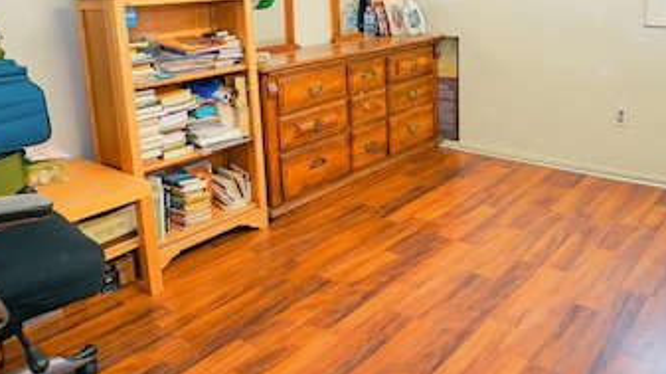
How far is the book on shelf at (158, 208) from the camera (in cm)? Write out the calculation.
Opposite edges: (152, 174), (165, 241)
Real size ≈ 27.9 cm
Size in the image = √((165 − 152)² + (241 − 174)²) = 68 px
Focal length ≈ 590 px
Depth = focal length × real size ÷ size in the image = 590 × 27.9 ÷ 68 = 242.1 cm
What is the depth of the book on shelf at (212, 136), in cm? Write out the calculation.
Opposite edges: (190, 142), (241, 131)
Real size ≈ 23.1 cm
Size in the image = √((241 − 190)² + (142 − 131)²) = 52 px
Depth = focal length × real size ÷ size in the image = 590 × 23.1 ÷ 52 = 262.1 cm
